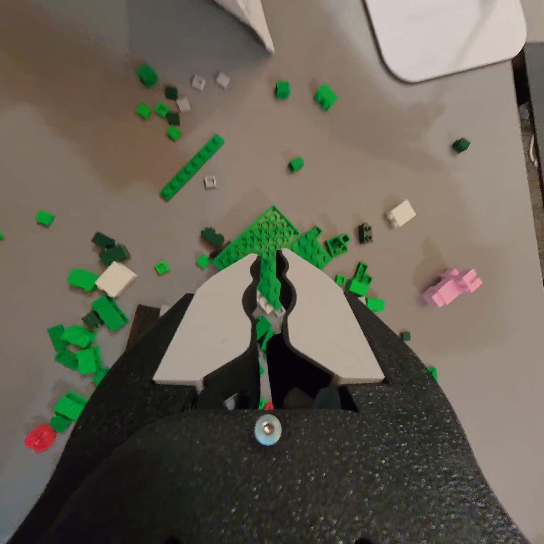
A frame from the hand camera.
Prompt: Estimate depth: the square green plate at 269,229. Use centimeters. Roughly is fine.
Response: roughly 18cm

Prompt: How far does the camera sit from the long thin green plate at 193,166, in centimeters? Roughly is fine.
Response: roughly 17cm

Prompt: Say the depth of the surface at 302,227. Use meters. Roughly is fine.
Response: roughly 0.19m

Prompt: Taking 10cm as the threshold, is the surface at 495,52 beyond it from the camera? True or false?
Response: true

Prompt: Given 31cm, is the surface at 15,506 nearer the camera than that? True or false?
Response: true

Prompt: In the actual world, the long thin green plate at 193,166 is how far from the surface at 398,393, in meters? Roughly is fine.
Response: roughly 0.19m

